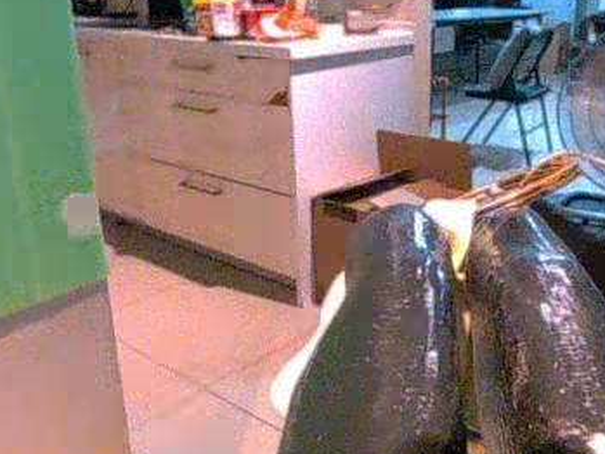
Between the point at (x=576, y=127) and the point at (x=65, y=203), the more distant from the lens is the point at (x=576, y=127).
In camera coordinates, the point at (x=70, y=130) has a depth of 69 centimeters.
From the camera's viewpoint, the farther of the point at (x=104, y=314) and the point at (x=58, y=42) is the point at (x=104, y=314).
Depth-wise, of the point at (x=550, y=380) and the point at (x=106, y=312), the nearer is the point at (x=550, y=380).
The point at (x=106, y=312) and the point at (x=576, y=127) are 120 centimeters apart.
